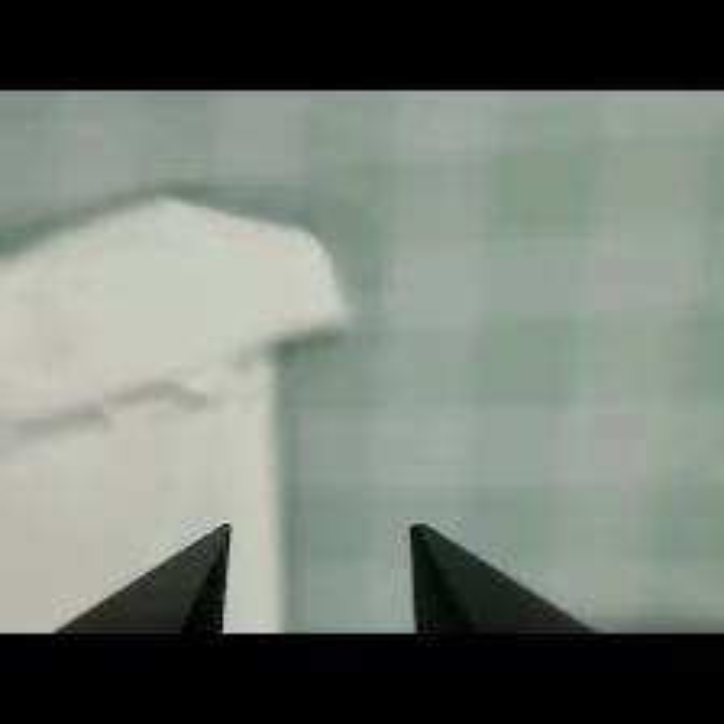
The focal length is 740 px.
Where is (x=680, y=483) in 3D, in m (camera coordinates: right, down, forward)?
(0.156, 0.035, 0.318)

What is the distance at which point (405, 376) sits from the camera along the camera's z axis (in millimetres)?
334

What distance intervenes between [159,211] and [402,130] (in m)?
0.116

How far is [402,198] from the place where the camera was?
319mm

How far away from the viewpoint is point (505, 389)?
325 millimetres

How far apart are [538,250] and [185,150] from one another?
163 mm

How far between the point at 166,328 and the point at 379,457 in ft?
0.390

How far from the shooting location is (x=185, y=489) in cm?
36.9

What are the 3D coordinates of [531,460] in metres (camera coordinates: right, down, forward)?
(0.097, 0.026, 0.329)

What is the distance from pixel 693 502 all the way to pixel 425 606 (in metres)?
0.194

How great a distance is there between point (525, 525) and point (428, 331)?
0.098 m

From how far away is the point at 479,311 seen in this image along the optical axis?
0.320 meters

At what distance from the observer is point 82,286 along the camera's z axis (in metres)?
0.359

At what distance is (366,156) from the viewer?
1.047 feet

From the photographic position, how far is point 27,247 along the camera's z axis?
0.361 m

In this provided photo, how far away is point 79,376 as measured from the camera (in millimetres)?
371

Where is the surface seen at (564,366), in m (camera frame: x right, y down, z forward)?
(0.107, -0.015, 0.318)

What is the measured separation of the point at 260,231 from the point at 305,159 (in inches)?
1.44
